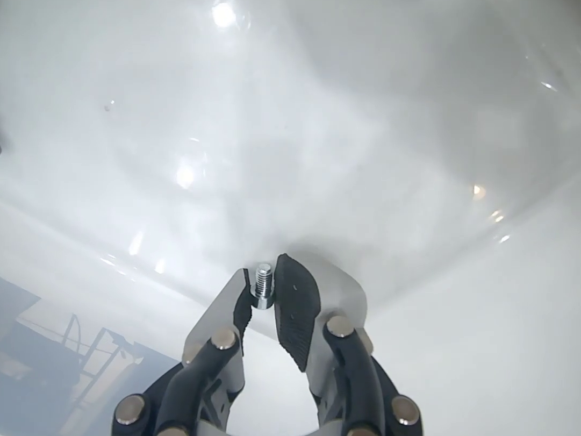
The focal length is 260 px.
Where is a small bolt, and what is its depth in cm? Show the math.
Location: (263, 292)
Edge pixels: (261, 309), (264, 263)
Size in the image = √((264 − 261)² + (309 − 263)²) = 46 px
True size ≈ 2.3 cm
Distance from the camera = focal length × true size ÷ size in the image = 260 × 2.3 ÷ 46 = 13.0 cm
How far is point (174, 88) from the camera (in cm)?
9.3
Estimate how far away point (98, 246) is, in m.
0.149
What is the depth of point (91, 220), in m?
0.136
